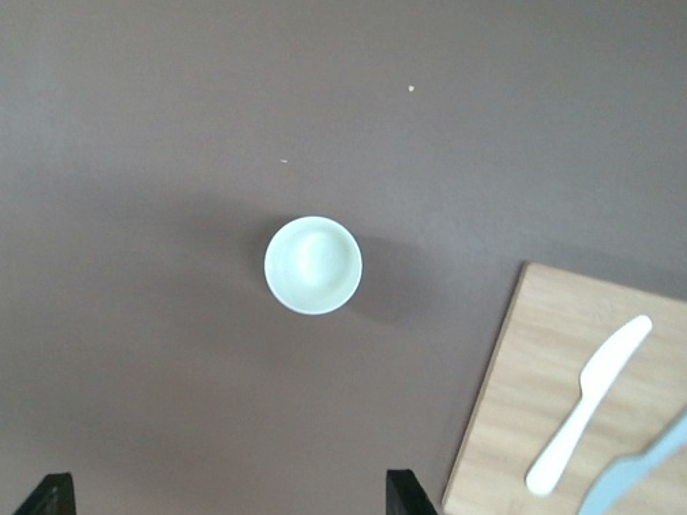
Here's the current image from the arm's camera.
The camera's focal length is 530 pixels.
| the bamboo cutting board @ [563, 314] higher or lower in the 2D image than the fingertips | higher |
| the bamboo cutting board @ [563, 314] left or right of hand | right |
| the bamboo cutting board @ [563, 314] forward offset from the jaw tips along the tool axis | 27.5 cm |
